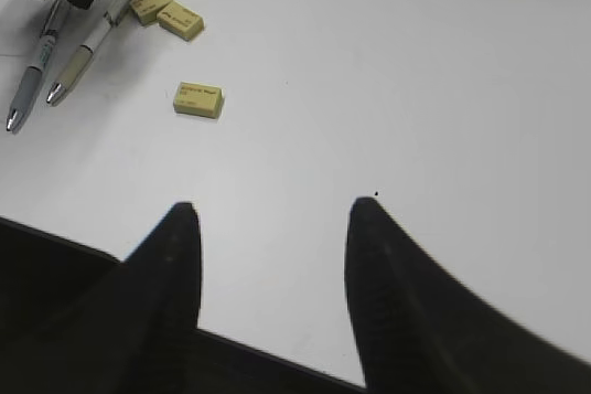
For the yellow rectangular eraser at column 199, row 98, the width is 1 inch.
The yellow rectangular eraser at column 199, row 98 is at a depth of 15 inches.
